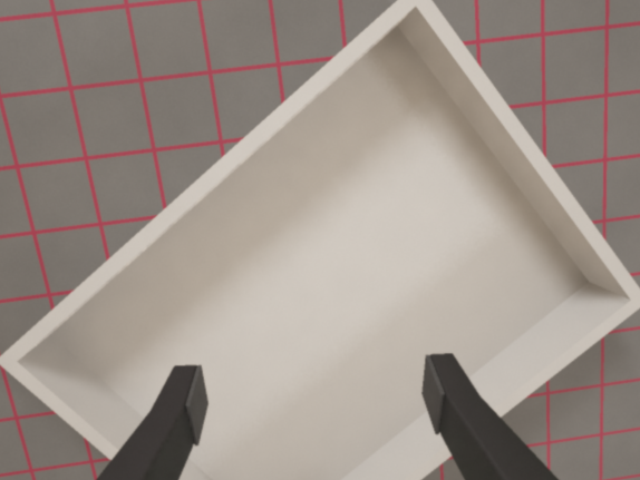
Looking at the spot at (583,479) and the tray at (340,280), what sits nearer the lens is the tray at (340,280).
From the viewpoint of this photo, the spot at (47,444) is 8.1 in away.
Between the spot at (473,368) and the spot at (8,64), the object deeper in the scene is the spot at (473,368).
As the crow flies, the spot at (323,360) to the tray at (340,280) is 1.6 in.
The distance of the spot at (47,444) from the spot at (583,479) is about 10.7 in.
